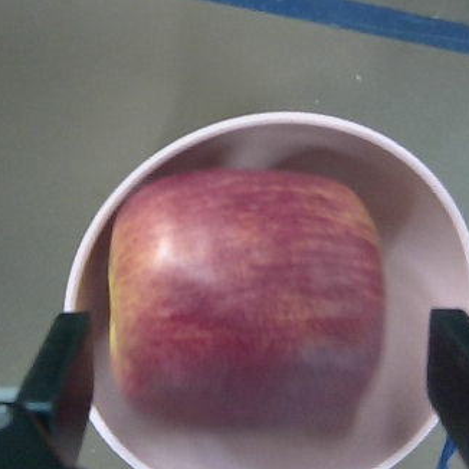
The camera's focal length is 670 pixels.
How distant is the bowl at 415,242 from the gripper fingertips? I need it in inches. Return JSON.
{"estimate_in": 3.1}

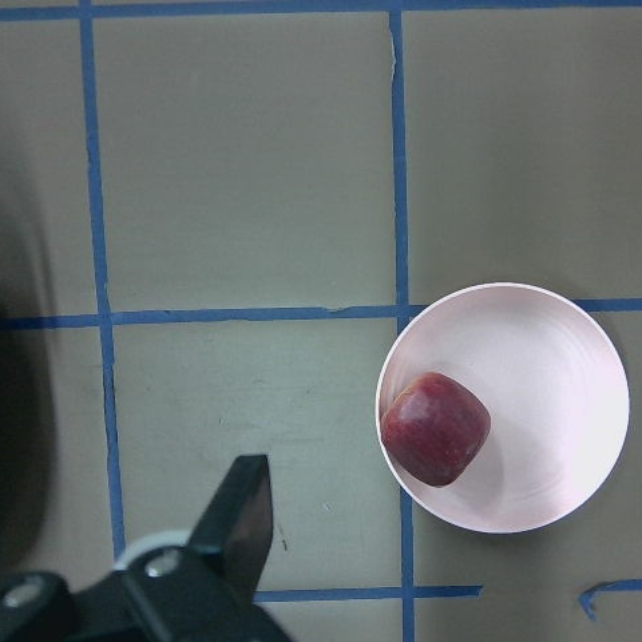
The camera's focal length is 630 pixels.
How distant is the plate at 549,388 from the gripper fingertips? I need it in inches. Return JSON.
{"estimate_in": 14.2}

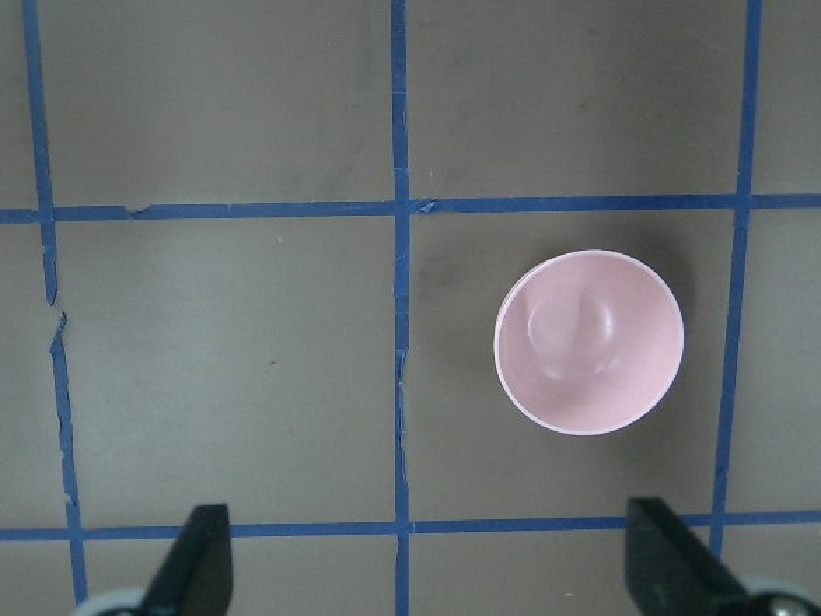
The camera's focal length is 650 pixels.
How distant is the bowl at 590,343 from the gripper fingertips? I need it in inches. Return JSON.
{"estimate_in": 12.9}

